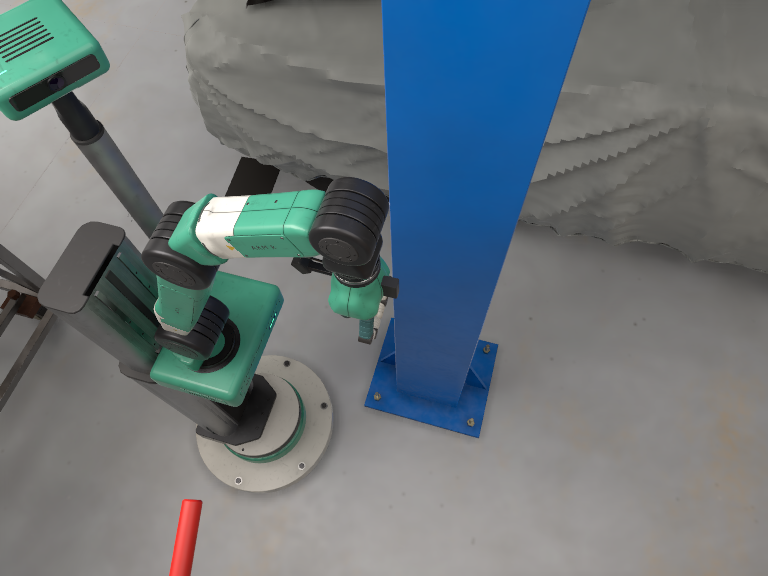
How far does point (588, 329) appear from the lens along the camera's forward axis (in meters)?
2.08

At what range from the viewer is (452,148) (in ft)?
2.58

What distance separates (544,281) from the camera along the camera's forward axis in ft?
7.16

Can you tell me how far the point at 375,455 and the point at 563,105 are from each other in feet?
4.15

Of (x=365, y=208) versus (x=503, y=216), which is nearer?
(x=365, y=208)

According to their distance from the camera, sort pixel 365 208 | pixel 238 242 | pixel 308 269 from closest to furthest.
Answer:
pixel 365 208 → pixel 238 242 → pixel 308 269

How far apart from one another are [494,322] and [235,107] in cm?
123.1

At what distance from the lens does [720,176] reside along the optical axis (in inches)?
60.22

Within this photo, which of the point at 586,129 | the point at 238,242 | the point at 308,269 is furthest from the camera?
the point at 586,129

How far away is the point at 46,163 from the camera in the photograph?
8.349 ft

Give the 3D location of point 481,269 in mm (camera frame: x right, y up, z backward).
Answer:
(189, 36, -1058)

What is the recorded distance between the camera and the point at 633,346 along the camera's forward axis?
6.714 feet

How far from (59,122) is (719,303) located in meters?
3.06

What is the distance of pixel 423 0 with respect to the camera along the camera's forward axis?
0.59 meters

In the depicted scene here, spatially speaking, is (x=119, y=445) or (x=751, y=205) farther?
(x=119, y=445)

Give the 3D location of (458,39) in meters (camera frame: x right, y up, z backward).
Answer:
(0.085, 0.285, -0.626)

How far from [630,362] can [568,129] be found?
0.96 meters

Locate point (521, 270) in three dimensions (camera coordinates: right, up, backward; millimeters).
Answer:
(556, 71, -2208)

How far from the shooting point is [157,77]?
2781mm

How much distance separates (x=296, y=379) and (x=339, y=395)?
167mm

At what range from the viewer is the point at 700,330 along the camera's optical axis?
2067 mm

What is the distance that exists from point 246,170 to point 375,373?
1138mm

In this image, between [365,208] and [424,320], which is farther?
[424,320]
